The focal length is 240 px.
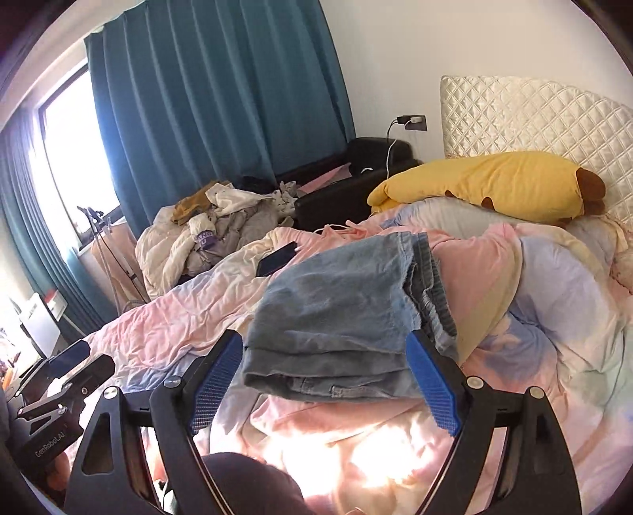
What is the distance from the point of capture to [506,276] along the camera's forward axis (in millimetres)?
317

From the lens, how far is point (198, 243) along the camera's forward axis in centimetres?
107.3

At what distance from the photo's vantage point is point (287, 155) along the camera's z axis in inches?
61.89

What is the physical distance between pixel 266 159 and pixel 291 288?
136.6 centimetres

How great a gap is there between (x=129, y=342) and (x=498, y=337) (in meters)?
0.919

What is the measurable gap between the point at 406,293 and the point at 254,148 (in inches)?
60.19

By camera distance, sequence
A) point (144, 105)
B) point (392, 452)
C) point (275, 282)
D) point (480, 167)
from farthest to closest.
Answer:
point (144, 105), point (480, 167), point (275, 282), point (392, 452)

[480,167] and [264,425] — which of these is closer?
[264,425]

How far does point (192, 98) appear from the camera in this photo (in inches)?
43.71

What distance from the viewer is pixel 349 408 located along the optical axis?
0.291 metres

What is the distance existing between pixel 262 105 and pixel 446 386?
1.726 m

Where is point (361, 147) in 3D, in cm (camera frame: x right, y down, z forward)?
(27.6, -81.3, 151.6)

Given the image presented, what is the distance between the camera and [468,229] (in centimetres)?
56.8

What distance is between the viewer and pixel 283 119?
1.426 m

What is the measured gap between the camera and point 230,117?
1282 millimetres

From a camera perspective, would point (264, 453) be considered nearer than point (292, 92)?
Yes

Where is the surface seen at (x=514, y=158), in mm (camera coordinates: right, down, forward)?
(515, -286, 446)

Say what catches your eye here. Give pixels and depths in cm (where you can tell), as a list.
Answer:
- black phone (277, 258): 65.9 cm
- rumpled pastel duvet (554, 301)
- yellow plush pillow (495, 186): 49.0 cm
